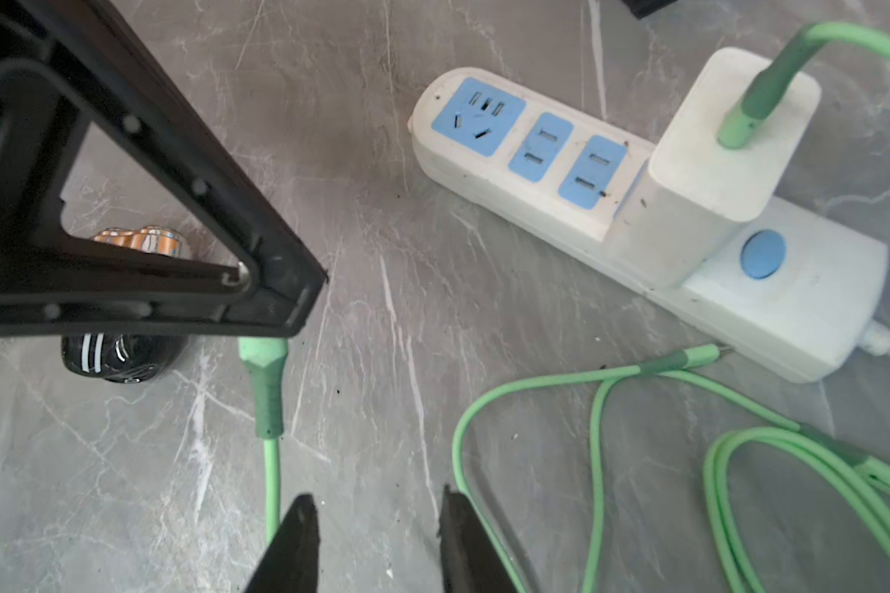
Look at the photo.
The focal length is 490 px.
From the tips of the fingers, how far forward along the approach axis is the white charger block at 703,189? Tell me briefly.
6.9 centimetres or so.
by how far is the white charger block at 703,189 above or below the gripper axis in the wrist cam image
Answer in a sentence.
Jog 3.8 centimetres up.
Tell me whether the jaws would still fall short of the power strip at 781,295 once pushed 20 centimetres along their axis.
no
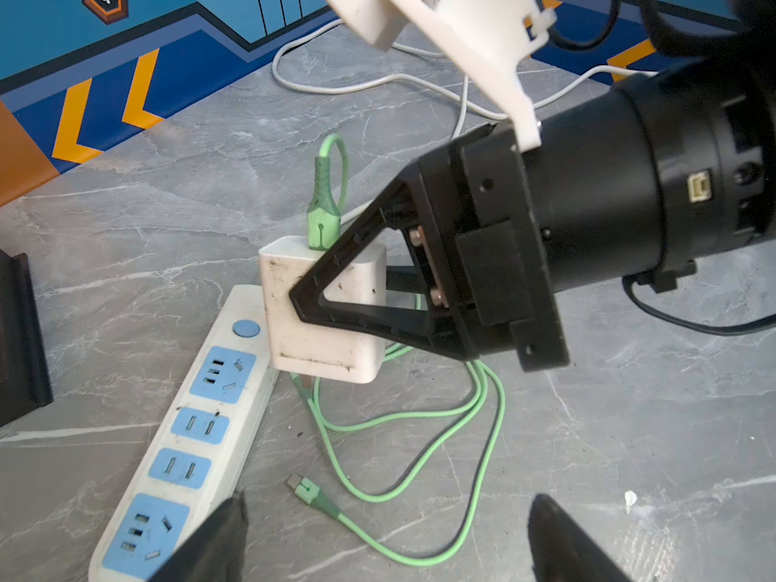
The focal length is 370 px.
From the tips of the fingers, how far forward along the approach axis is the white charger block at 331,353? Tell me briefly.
8.2 centimetres or so.
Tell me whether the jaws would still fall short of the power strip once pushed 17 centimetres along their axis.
no
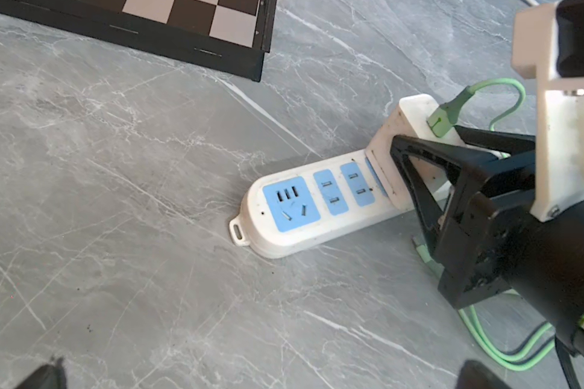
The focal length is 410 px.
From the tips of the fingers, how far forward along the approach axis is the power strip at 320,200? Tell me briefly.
18.4 centimetres or so.
